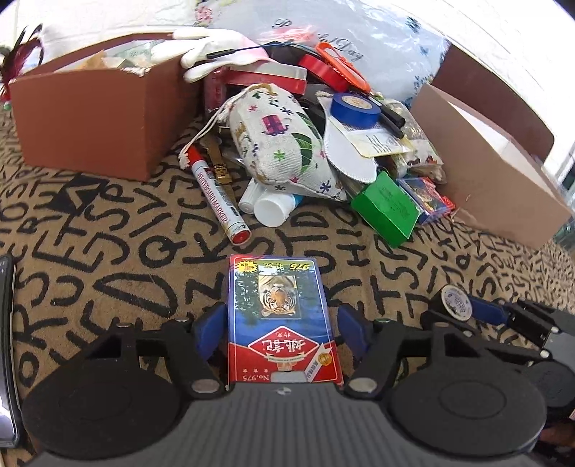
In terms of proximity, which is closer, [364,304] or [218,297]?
[218,297]

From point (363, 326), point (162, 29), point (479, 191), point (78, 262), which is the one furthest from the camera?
point (162, 29)

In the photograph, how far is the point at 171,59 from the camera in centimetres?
17.2

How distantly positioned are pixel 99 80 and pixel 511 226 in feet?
1.785

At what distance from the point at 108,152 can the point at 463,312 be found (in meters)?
0.335

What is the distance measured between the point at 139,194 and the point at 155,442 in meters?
0.213

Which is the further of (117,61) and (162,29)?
(162,29)

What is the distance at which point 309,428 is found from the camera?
46mm

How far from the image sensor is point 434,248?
0.255 m

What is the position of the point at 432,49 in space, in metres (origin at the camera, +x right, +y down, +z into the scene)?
(0.292, -0.380, 0.356)

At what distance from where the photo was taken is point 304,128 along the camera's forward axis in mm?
203

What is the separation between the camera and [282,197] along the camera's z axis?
0.699 feet

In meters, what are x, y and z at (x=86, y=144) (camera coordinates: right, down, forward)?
(-0.180, -0.090, 0.183)

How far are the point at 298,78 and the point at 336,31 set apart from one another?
20.8cm

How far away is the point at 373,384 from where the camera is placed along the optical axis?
0.060 metres

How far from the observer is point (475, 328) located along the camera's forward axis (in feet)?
0.637

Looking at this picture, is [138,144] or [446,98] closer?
[138,144]

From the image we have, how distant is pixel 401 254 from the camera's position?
236mm

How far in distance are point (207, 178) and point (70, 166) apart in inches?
6.05

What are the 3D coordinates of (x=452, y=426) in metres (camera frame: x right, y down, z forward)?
(0.036, 0.039, 0.038)

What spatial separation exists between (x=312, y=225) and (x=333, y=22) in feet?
1.316

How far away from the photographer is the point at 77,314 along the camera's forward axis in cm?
12.6

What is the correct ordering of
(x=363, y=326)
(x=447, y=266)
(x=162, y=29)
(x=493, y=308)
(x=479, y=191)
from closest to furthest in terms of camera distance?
1. (x=363, y=326)
2. (x=493, y=308)
3. (x=447, y=266)
4. (x=479, y=191)
5. (x=162, y=29)
